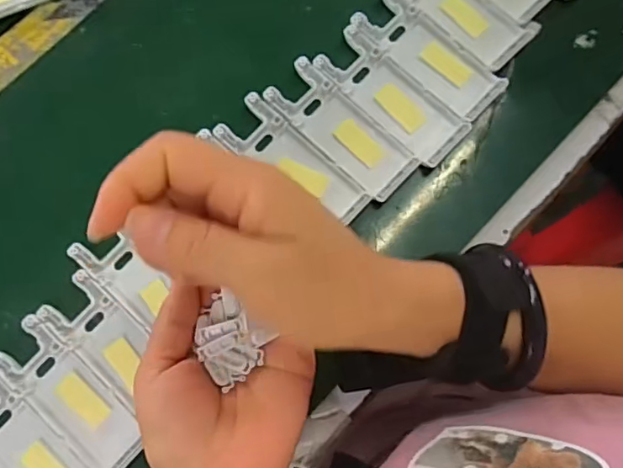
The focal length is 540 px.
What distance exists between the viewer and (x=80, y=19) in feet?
1.266

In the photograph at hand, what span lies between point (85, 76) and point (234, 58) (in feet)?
0.339

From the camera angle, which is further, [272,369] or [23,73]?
[23,73]

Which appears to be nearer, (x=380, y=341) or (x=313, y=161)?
(x=380, y=341)

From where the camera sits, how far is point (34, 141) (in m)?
0.364

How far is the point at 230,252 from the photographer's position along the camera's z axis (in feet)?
0.633

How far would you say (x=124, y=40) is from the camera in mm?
379

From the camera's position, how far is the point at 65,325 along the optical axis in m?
0.332

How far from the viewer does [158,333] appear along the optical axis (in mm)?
266

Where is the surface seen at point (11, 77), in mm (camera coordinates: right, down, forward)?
(-208, -108, 377)

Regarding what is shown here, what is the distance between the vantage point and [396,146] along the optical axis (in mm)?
351

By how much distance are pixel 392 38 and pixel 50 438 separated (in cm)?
33.2

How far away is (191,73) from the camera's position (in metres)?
0.374

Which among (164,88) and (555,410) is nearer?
(555,410)

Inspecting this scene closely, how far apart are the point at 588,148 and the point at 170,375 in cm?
29.5

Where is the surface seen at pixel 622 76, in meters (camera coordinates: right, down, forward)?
(0.211, -0.107, 0.368)

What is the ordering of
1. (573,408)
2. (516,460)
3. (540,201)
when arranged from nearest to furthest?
(516,460) → (573,408) → (540,201)

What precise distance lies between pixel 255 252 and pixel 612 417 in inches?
6.62

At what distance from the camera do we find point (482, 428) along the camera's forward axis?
24.2 centimetres

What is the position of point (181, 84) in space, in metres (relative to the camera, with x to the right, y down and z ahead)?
(-0.089, -0.102, 0.373)

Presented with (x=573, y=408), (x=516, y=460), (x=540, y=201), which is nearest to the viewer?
(x=516, y=460)

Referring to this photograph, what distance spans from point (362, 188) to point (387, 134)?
40mm

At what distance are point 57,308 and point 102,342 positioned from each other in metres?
0.037
